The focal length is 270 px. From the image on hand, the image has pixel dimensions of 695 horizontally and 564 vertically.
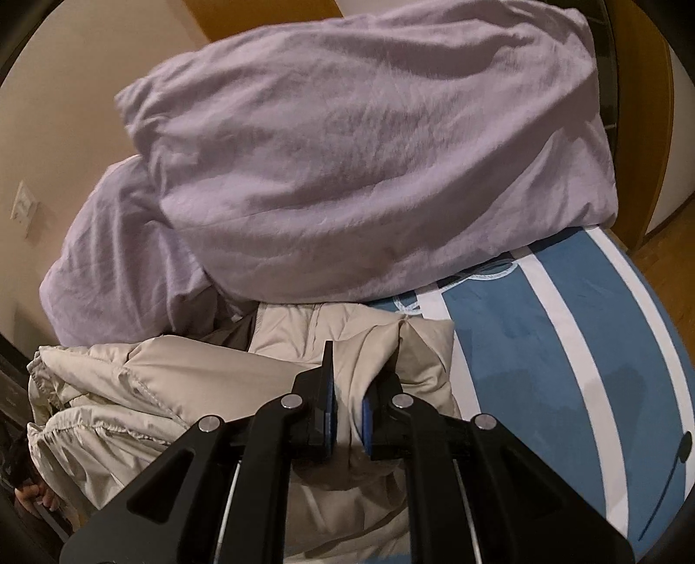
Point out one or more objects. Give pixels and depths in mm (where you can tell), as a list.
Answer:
- sheet [543,347]: 220 mm
- wall switch [24,208]

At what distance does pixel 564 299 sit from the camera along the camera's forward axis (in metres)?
0.235

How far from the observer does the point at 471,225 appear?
0.263m

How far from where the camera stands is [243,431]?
68 millimetres

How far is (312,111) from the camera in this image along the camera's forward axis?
0.723 ft

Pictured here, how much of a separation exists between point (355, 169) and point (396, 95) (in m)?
0.092

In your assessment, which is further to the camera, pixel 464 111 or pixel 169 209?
pixel 169 209

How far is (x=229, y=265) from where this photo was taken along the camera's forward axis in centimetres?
32.7

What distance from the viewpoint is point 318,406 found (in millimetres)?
79

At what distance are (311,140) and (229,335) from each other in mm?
295

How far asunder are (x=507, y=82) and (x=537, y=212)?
0.523 feet

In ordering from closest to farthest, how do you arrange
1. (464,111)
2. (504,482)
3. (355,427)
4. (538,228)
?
(504,482) → (355,427) → (464,111) → (538,228)

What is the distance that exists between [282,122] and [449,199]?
0.609 ft

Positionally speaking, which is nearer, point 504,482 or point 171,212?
point 504,482

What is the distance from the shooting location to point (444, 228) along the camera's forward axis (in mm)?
266

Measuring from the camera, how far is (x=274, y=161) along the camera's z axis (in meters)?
0.242

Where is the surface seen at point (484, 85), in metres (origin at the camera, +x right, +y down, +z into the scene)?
(0.143, -0.208, 0.200)

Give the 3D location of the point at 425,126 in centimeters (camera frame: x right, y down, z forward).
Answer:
(7.7, -15.9, 23.3)
